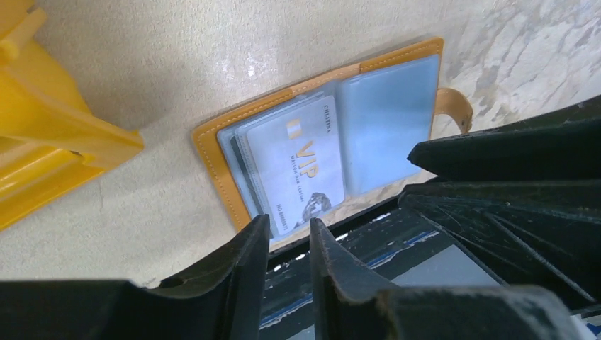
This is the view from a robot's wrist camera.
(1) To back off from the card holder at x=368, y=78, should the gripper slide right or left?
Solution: left
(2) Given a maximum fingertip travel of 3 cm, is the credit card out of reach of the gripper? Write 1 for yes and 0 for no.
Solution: 1
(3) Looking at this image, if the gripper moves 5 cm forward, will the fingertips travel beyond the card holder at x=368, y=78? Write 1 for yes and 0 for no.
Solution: 0
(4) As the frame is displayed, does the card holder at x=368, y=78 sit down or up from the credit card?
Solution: up
